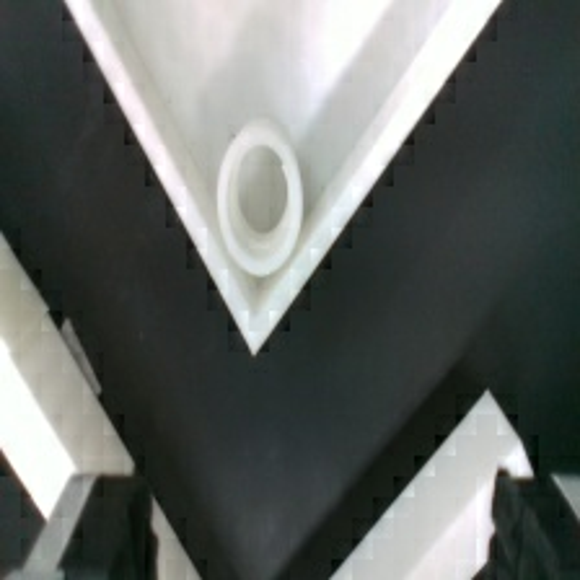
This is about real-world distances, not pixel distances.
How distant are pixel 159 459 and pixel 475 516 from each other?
0.153 m

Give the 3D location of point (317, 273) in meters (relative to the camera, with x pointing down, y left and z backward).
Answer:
(-0.003, -0.011, -0.195)

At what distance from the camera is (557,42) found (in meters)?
0.182

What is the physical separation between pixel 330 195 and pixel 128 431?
4.70 inches

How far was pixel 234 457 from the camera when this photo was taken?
0.684 feet

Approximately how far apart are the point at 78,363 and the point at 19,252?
0.126ft

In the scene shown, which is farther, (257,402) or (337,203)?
(257,402)

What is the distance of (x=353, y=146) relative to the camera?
0.618 ft

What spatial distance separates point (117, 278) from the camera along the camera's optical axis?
0.192 metres

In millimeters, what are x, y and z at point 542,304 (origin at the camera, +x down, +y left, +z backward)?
(5, -123, -203)

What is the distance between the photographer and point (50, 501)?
173 mm

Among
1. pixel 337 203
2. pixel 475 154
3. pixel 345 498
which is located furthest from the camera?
pixel 345 498

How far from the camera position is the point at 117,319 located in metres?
0.195

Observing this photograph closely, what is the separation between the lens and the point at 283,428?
0.680ft

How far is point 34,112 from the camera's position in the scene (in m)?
0.179

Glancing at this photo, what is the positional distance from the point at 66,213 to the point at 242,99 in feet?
0.279

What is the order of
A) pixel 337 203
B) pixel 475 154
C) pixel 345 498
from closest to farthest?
1. pixel 337 203
2. pixel 475 154
3. pixel 345 498

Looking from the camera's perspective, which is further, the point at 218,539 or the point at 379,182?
the point at 218,539

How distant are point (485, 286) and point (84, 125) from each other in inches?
7.52

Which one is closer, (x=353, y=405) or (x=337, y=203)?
(x=337, y=203)

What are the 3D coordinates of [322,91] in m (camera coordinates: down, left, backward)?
(-0.049, -0.013, -0.183)

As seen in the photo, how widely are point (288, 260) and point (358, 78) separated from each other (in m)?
0.056

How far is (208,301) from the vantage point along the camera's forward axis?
19.5cm
